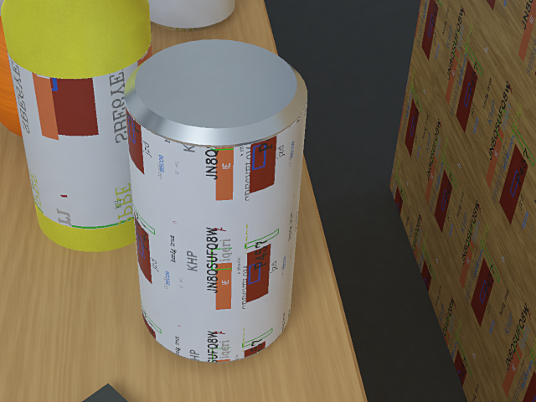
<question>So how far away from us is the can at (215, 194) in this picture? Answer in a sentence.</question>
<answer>Along the camera's viewing axis, the can at (215, 194) is 30.3 centimetres out.</answer>
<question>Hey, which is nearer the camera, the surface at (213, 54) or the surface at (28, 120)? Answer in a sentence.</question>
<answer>Of the two, the surface at (213, 54) and the surface at (28, 120), the one nearest the camera is the surface at (213, 54).</answer>
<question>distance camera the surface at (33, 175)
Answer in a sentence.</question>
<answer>The distance between the lens and the surface at (33, 175) is 40.2 centimetres.</answer>
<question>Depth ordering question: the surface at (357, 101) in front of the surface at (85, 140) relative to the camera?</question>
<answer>no</answer>
